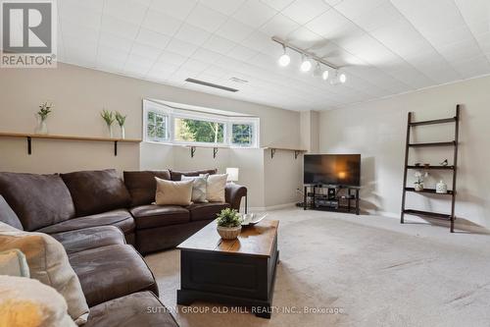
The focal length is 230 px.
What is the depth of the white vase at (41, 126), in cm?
280.3
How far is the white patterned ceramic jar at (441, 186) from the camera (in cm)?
368.9
